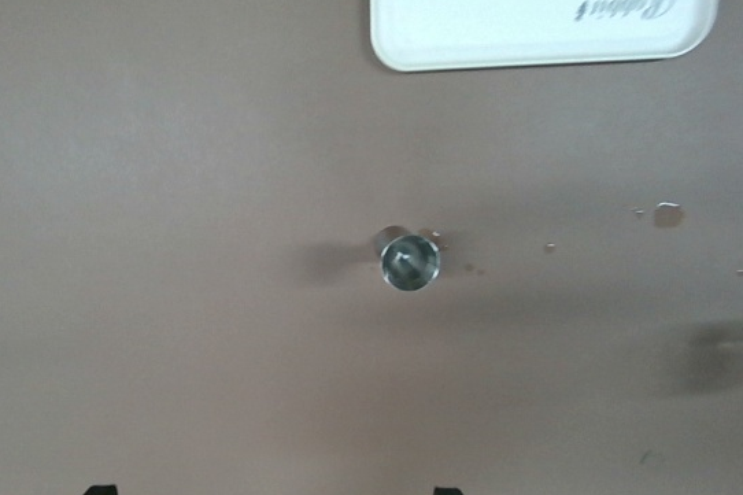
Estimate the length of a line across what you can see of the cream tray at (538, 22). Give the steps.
Physical size ~ 31.3 cm
Edge pixels: (369, 28), (712, 28)
Apparent size = 712 - 369 = 343 px
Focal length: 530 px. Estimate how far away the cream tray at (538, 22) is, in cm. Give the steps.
Distance from the camera = focal length * physical size / apparent size = 530 * 31.3 / 343 = 48.4 cm
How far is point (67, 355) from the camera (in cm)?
58.8
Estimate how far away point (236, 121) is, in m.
0.518
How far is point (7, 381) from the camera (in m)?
0.598
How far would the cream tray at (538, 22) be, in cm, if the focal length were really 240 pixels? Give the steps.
Distance from the camera = focal length * physical size / apparent size = 240 * 31.3 / 343 = 21.9 cm
